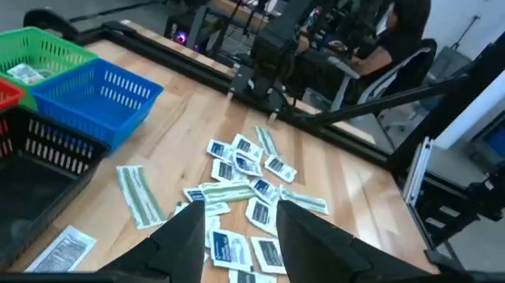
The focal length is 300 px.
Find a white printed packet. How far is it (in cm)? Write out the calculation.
Location: (278, 167)
Edges: (267, 159), (294, 178)
Size in the image = √((294 − 267)² + (178 − 159)²) = 33 px
Physical size ≈ 5.5 cm
Depth = focal length × physical size ÷ size in the image = 300 × 5.5 ÷ 33 = 50.0 cm
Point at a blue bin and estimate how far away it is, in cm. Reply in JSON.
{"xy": [98, 98], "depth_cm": 45.9}
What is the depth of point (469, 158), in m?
3.618
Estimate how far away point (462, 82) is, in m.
0.542
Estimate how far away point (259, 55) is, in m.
0.619
